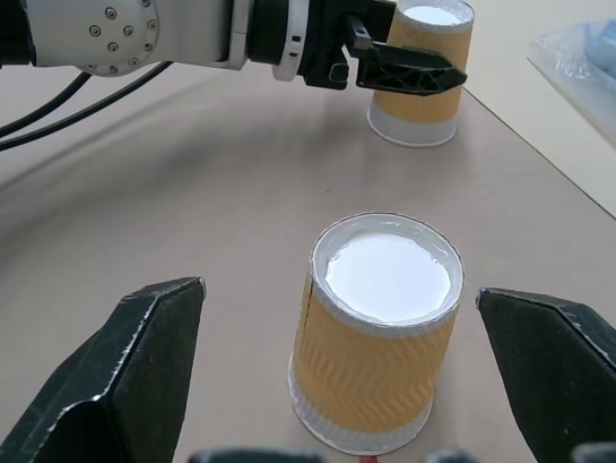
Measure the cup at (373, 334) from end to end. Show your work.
Actual size ~ 10.4 cm
Edges: (350, 454), (397, 215)
Size in pixels = sqrt((397 - 350)**2 + (454 - 215)**2) = 244 px
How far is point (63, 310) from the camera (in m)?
0.231
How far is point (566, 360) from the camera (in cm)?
7.1
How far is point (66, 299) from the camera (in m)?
0.236
